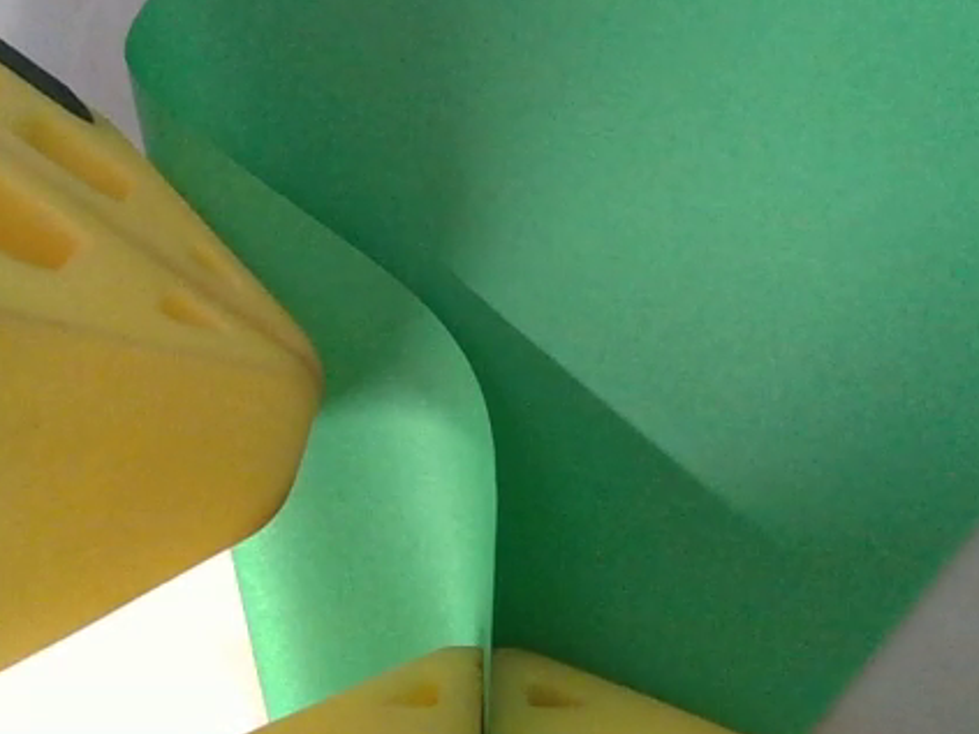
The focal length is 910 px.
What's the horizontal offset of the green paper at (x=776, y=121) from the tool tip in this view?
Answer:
Right 23 mm.
